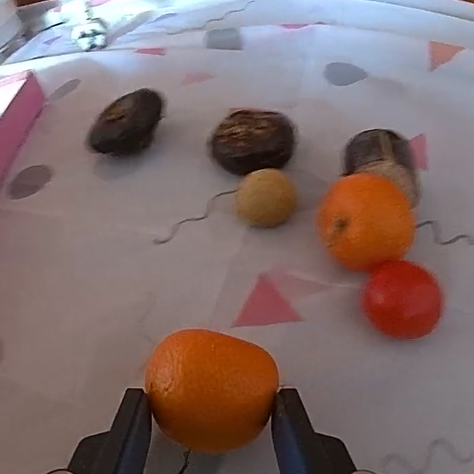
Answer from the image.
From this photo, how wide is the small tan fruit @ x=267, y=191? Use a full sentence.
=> Side to side, the width of the small tan fruit @ x=267, y=191 is about 0.027m.
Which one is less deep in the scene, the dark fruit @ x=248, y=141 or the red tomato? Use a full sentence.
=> For the dark fruit @ x=248, y=141 versus the red tomato, closer to the camera is the red tomato.
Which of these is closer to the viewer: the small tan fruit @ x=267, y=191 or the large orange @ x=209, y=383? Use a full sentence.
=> The nearer to the camera, of the small tan fruit @ x=267, y=191 and the large orange @ x=209, y=383, is the large orange.
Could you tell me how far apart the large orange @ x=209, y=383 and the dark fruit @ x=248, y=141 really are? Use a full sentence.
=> The direct distance between the large orange @ x=209, y=383 and the dark fruit @ x=248, y=141 works out to 0.133m.
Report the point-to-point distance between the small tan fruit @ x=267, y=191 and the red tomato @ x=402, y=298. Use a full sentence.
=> A string stretched from the small tan fruit @ x=267, y=191 to the red tomato @ x=402, y=298 would measure 0.075m.
